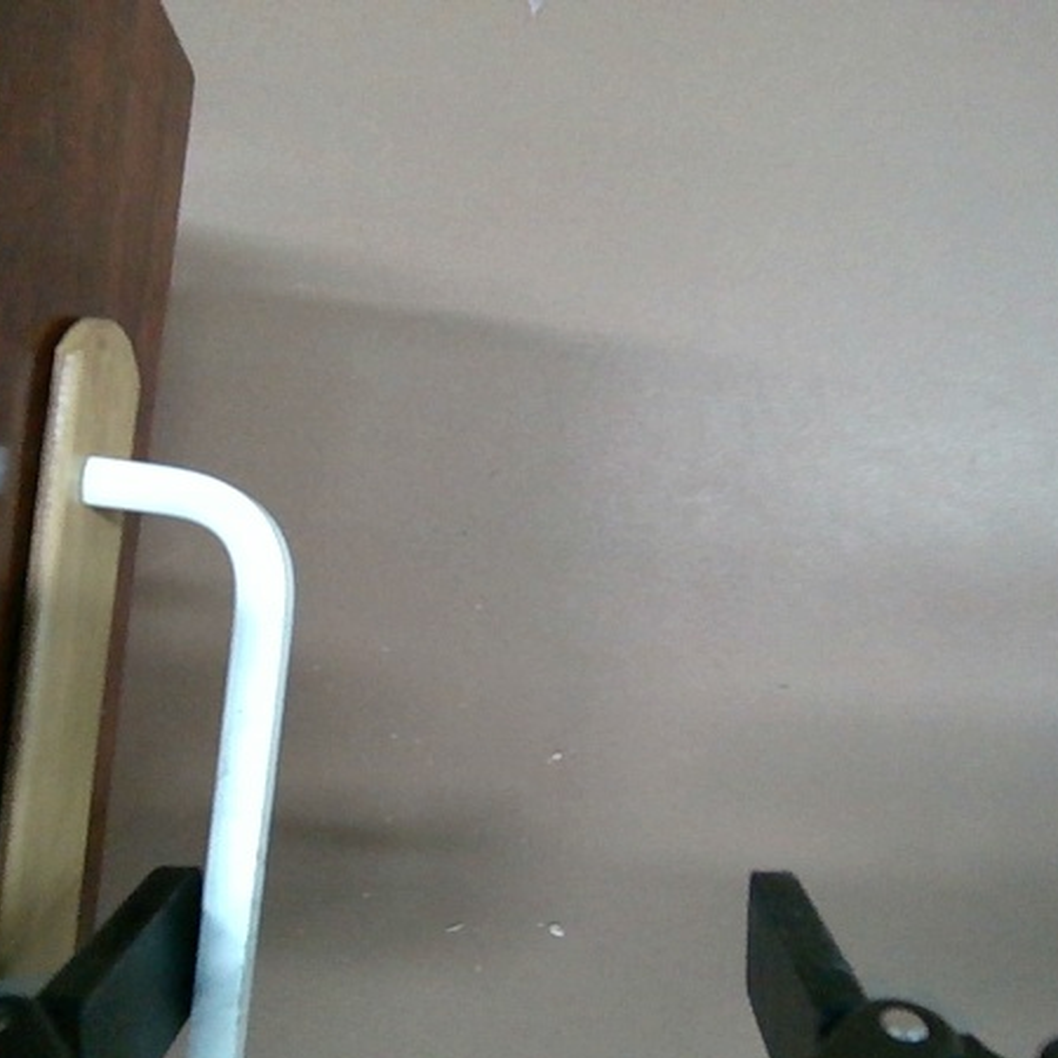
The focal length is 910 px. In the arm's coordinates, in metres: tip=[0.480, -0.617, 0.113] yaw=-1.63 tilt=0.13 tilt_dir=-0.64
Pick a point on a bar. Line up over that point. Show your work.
Bar: at (236, 800)
Spot straight below the gripper: (477, 781)
Offset right in the image ≈ -0.035 m
Offset up in the image ≈ 0.029 m (measured in the arm's xy plane; from this camera angle, the point appears below the landing spot)
Image right, in the arm's axes = (cos(yaw), sin(yaw)) = (cos(-1.63), sin(-1.63)) = (-0.059, -0.998)
Image up, in the arm's axes = (-sin(yaw), cos(yaw)) = (0.998, -0.059)
Move = offset right × image right + offset up × image up = -0.035 × (-0.059, -0.998) + 0.029 × (0.998, -0.059) = (0.031, 0.033) m
Goal = tip + move = (0.480, -0.617) + (0.031, 0.033) = (0.511, -0.584) m
Distance to move = √(0.031² + 0.033²) = 0.045 m
Lined up to begin with (within 0.02 m)? 0.045 ≥ 0.02, so no
